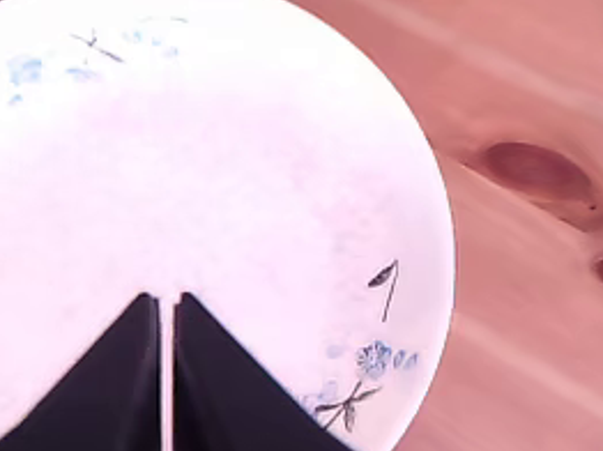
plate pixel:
x=136, y=171
